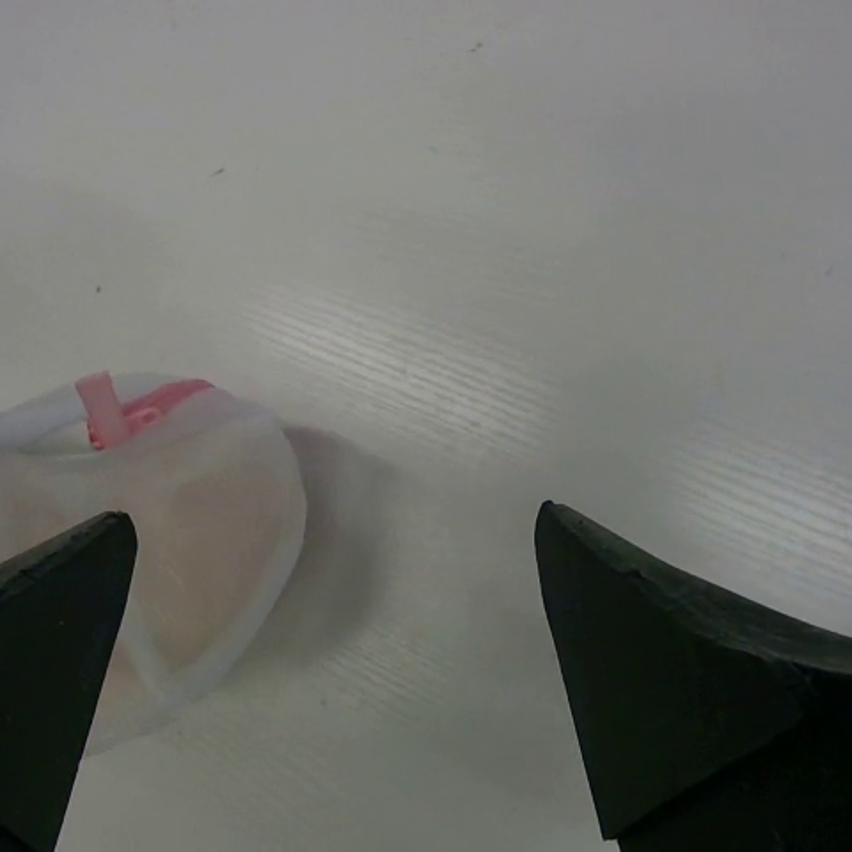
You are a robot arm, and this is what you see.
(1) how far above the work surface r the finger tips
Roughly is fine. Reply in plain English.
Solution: I'd estimate 6 in.
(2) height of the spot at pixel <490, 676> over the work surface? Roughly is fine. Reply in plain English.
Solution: Its height is 0 in.
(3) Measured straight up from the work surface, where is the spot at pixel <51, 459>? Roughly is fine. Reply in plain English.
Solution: Its height is 5 in.
